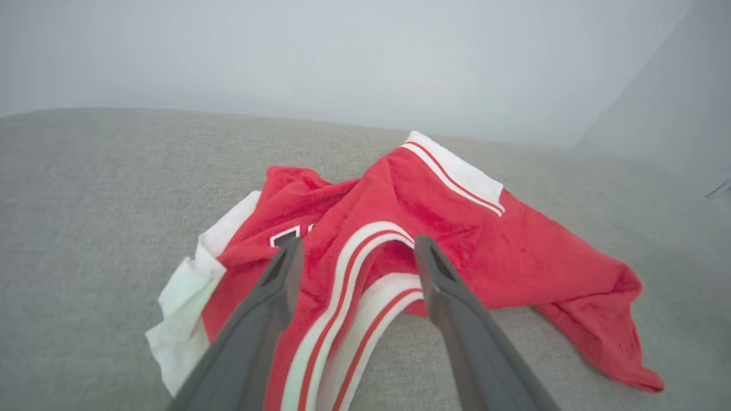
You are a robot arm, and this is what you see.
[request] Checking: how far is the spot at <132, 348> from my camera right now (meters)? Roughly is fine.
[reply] About 0.17 m.
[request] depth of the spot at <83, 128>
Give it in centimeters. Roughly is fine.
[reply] 31 cm or so.
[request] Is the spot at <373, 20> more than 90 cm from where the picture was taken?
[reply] Nope.
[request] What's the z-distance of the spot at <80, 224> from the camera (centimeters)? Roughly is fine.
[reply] Looks like 22 cm.
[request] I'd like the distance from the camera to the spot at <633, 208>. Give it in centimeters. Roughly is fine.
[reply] 35 cm.
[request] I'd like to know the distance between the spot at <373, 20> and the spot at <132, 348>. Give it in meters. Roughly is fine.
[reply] About 0.43 m apart.
